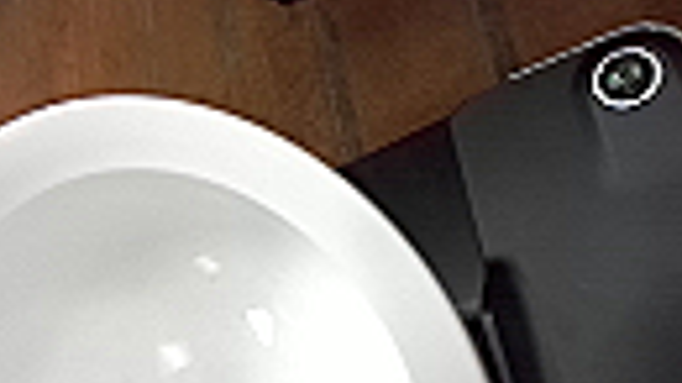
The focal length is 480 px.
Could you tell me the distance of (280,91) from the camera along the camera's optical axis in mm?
1037

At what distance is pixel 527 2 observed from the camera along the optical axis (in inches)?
29.11

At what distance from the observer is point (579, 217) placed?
1.347 feet

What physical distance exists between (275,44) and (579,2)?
2.010 feet

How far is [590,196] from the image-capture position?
0.408 meters

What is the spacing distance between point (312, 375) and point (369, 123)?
2.466ft

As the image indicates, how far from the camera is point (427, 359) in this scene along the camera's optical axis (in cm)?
15.1

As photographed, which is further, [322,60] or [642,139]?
[322,60]

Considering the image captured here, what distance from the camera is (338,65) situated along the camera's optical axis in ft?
3.119

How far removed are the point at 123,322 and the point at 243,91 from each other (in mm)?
978

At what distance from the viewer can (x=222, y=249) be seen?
17.9 centimetres

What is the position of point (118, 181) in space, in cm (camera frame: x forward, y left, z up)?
(16.6, 7.6, 0.3)

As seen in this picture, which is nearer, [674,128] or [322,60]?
[674,128]

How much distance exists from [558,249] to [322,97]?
2.122ft

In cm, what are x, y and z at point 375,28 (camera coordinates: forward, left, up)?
(90.3, -6.5, 30.6)

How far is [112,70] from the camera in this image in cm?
144.4

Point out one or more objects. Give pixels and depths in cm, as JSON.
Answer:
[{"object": "white bowl", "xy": [165, 306], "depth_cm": 18.3}]
